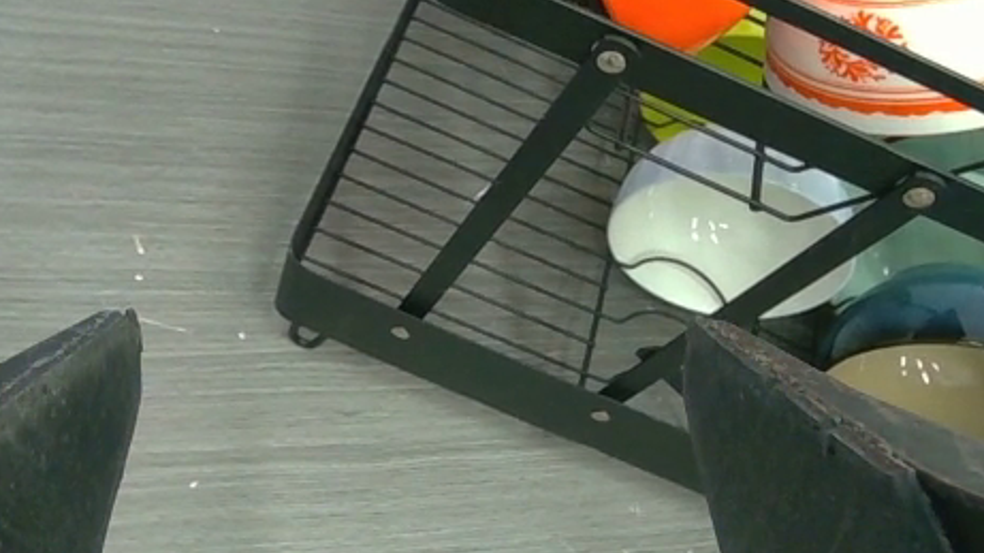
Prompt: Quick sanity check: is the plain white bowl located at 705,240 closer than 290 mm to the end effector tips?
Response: No.

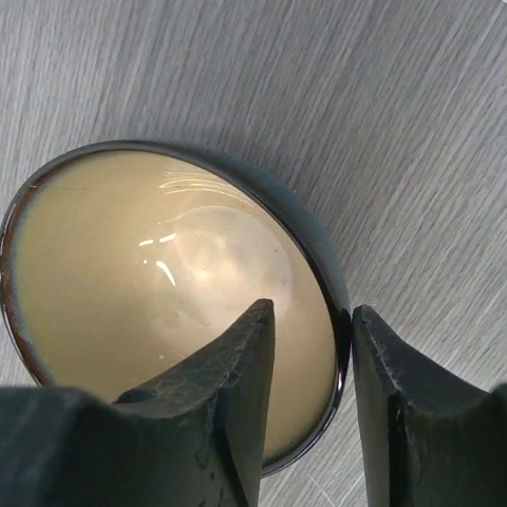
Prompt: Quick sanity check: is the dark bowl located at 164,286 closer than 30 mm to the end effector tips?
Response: No.

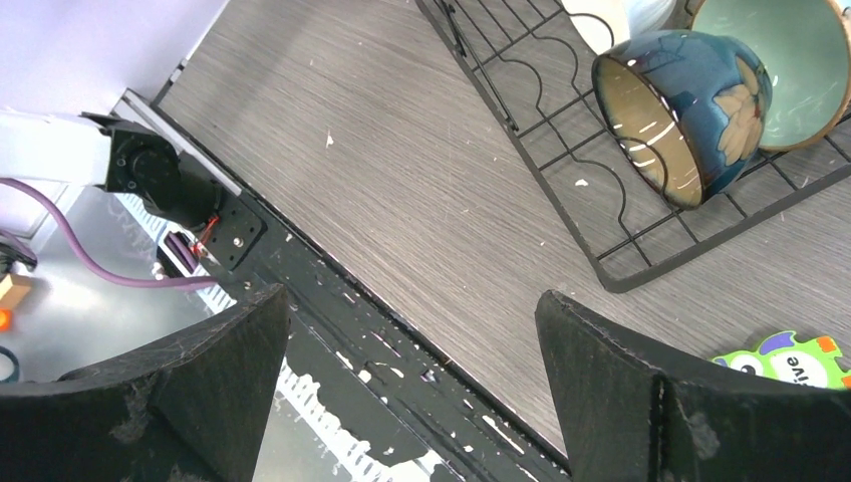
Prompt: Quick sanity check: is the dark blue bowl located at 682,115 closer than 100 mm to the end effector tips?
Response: No.

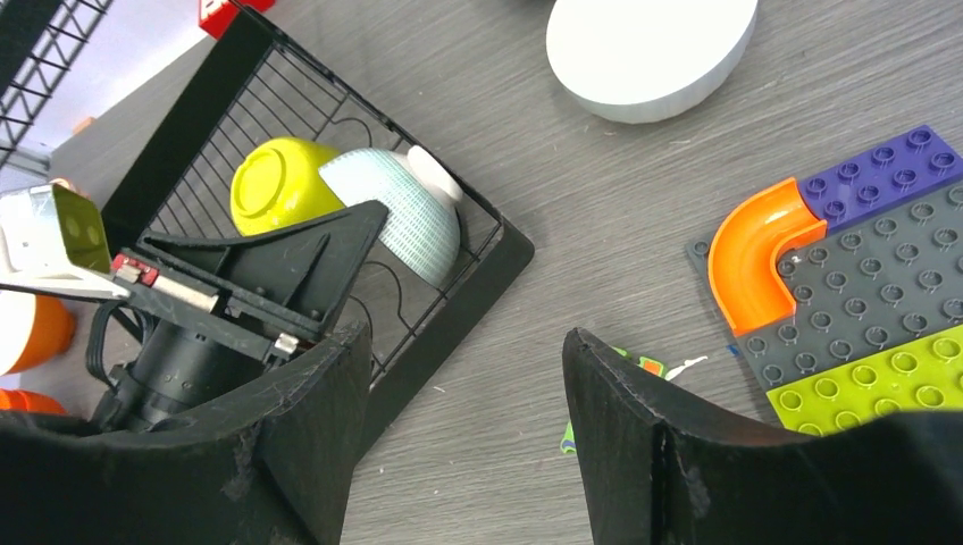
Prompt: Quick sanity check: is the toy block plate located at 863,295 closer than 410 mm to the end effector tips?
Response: Yes.

